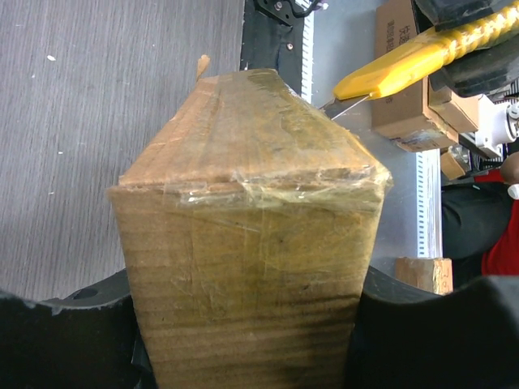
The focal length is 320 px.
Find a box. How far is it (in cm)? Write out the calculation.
Position in the image: (243, 243)
Edges: (112, 203), (367, 266)
Apparent size = √((367 − 112)² + (266 − 203)²) = 263 px
True size ≈ 5.6 cm
Distance from the camera = focal length × true size / apparent size = 320 × 5.6 / 263 = 6.8 cm
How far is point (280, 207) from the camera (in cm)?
6.4
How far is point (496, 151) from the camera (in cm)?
90.8
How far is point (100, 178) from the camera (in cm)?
28.4
